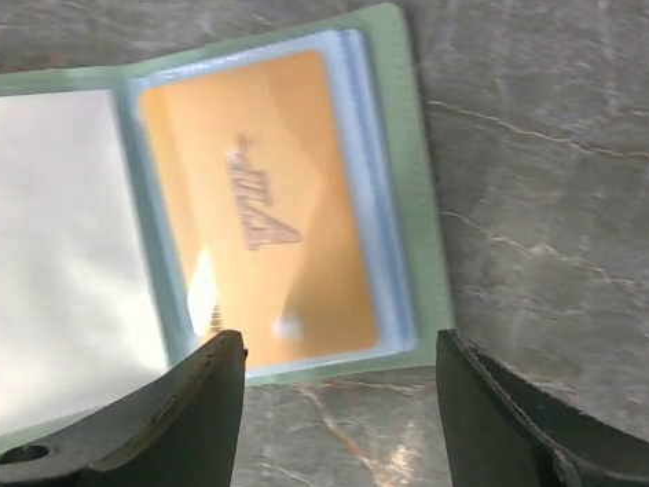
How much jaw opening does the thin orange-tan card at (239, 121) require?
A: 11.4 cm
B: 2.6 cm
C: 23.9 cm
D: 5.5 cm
D
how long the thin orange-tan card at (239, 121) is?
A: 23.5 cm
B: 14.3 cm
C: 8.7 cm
C
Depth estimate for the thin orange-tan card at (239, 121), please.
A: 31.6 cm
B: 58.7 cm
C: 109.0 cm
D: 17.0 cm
D
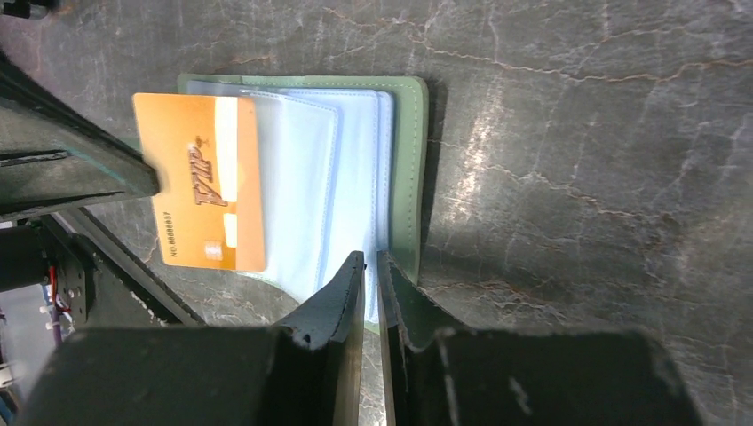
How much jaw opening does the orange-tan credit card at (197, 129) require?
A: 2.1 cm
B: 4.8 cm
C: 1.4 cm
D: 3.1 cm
B
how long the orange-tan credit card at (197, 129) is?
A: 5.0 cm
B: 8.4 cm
B
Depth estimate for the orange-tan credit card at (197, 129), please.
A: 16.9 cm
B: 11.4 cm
A
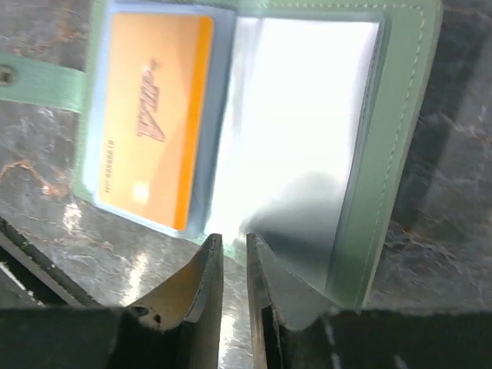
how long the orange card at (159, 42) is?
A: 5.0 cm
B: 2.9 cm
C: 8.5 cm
C
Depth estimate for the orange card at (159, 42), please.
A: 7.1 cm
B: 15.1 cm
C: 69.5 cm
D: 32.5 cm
B
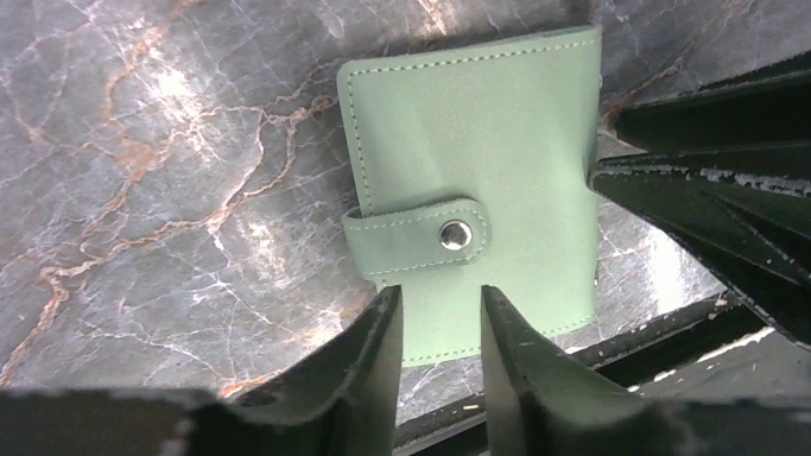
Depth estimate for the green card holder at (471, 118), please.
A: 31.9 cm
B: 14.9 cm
B
